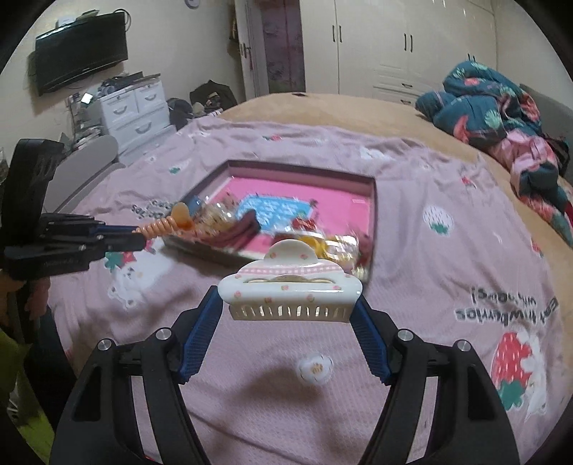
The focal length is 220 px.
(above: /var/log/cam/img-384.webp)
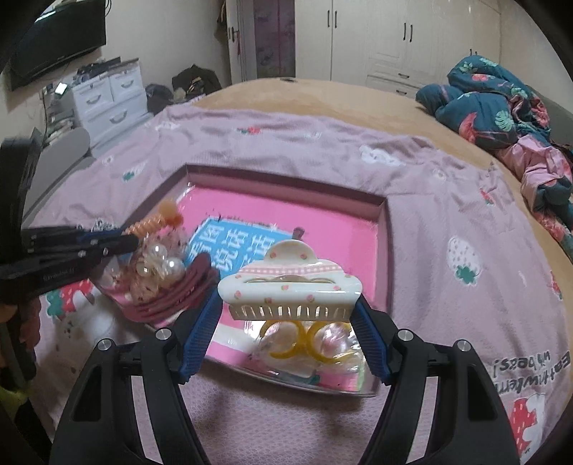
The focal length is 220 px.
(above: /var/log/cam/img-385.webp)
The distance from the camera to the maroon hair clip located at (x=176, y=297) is 0.181 meters.
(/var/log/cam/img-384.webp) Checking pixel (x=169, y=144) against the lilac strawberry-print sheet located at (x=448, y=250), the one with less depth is the lilac strawberry-print sheet located at (x=448, y=250).
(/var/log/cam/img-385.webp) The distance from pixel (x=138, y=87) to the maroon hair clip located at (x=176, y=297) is 1.600 meters.
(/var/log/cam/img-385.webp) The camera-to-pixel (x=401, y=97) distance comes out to 1.085 meters.
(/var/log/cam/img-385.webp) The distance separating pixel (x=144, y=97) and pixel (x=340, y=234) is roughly 1.626 meters.
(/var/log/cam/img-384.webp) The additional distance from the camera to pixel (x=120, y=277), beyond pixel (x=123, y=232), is 0.098 meters.
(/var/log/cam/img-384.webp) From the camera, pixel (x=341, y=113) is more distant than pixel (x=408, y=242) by 0.604 meters.
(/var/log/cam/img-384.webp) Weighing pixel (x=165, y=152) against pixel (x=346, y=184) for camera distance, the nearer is pixel (x=346, y=184).
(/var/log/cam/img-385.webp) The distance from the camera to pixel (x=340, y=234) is 0.260 meters.
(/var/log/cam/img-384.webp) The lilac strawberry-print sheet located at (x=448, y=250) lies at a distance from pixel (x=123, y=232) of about 0.404 meters.
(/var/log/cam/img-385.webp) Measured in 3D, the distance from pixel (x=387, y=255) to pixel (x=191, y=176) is 0.301 meters.
